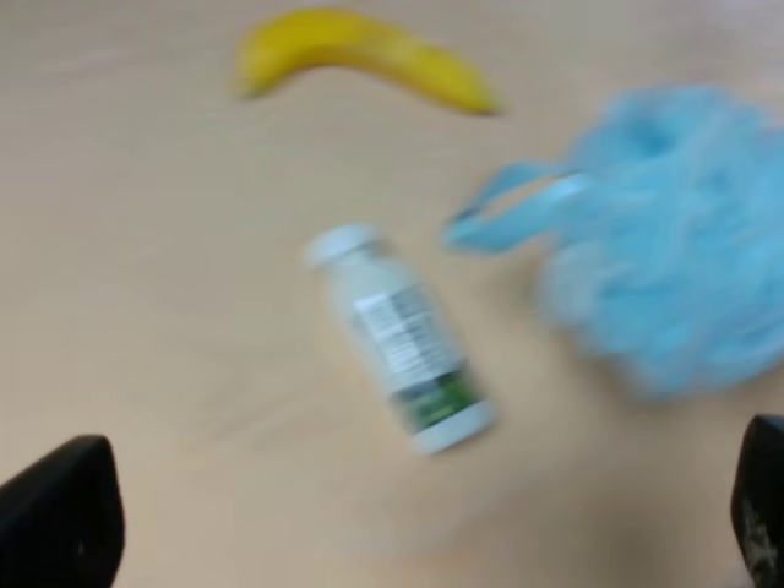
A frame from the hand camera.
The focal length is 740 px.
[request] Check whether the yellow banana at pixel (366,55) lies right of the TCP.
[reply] No.
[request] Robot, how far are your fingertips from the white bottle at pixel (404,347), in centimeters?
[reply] I'd put it at 30.4 centimeters.
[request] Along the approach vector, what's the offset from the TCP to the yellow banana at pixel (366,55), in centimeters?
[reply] 44.7 centimeters.
